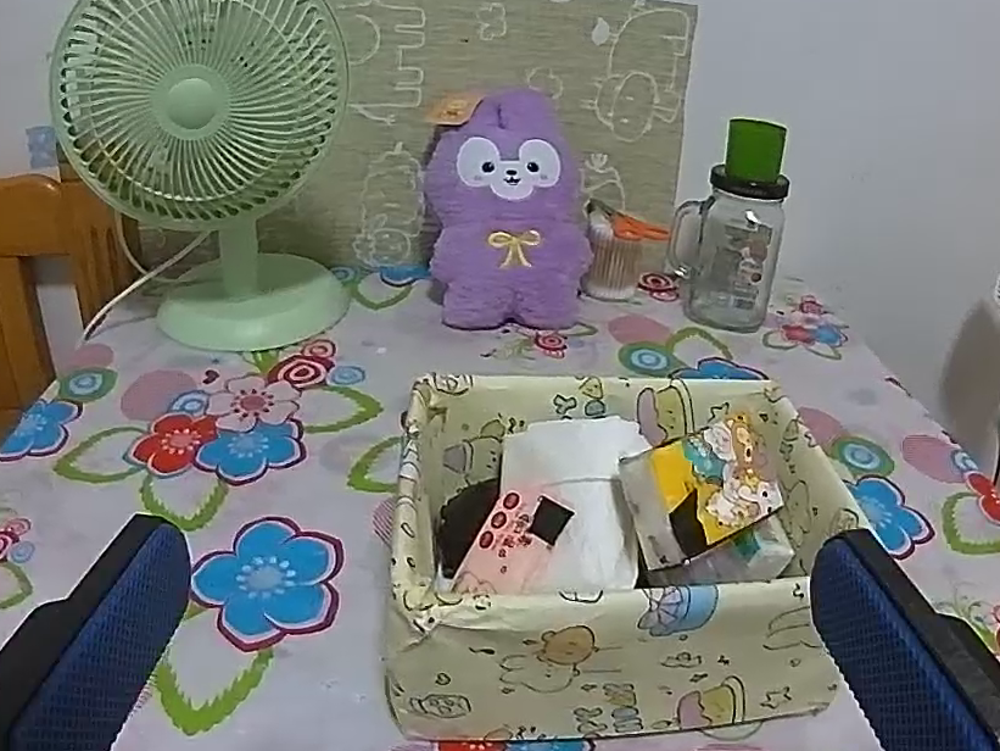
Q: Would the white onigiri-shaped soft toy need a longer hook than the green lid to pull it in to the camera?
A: No.
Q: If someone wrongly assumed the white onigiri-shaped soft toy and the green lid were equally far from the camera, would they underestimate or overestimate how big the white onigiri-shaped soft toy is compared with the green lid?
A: Overestimate.
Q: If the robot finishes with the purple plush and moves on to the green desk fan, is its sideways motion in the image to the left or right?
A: Left.
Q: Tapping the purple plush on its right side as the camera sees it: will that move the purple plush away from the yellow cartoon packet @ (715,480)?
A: Yes.
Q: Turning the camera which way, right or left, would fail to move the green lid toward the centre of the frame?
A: Left.
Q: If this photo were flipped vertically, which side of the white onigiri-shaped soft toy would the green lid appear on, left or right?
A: Right.
